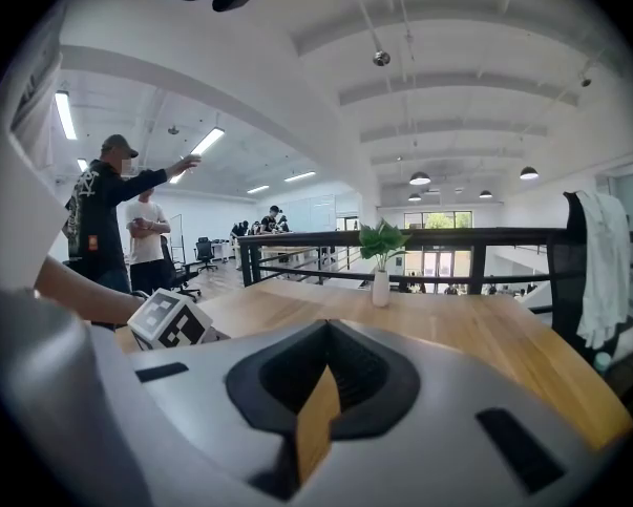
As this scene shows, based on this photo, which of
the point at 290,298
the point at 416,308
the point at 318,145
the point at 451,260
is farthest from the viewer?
the point at 451,260

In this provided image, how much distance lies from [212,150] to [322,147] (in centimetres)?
356.5

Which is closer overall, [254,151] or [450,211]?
[254,151]

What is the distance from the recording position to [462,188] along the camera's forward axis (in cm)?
414.1

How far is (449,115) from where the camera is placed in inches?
81.39

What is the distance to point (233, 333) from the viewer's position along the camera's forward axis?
16.11 inches

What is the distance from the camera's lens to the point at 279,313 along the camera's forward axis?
1.717ft

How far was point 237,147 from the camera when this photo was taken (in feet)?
11.816

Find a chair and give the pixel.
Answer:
[567,268]

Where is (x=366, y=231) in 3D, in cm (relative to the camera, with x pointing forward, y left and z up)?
(46.4, -15.4, 6.7)

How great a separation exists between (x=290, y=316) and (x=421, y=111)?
171.73 inches

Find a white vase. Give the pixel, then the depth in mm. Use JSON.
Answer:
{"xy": [381, 289], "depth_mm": 503}

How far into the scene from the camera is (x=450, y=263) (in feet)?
12.690

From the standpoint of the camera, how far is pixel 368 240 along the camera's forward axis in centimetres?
44.0

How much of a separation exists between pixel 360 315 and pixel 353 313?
0.026 metres

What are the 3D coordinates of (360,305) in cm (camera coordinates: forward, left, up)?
(53.5, -15.4, -18.8)

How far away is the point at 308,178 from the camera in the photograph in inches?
207.40

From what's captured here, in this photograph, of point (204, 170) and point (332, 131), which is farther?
point (204, 170)

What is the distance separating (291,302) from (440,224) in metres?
6.400
